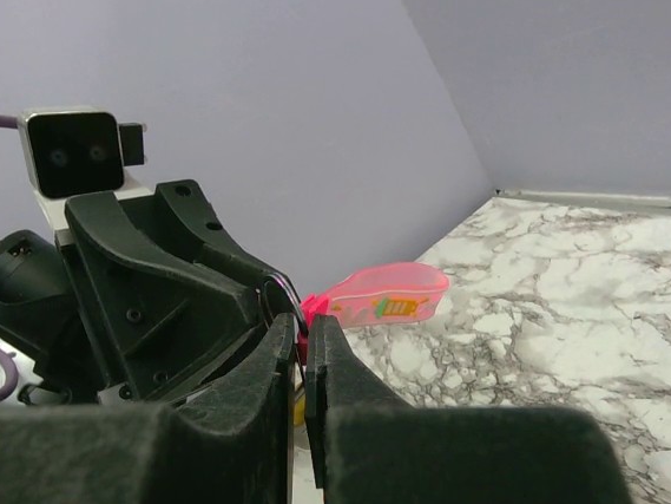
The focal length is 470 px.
Camera distance of the point at 589,499 (centimeters)? Roughly is fine. -> Roughly 3 cm.
What's the z-distance of the point at 580,332 from the camera (centimeters)? Roughly is fine. -> 51 cm or so.
Which is at less depth: the point at 289,131 or the point at 22,396? -> The point at 22,396 is nearer.
Of the point at 193,302 and the point at 310,282, is the latter farther from the camera? -> Yes.
From this vantage point, how far off is the point at 100,17 (centimeters)? Roughly is fine. -> Roughly 64 cm.
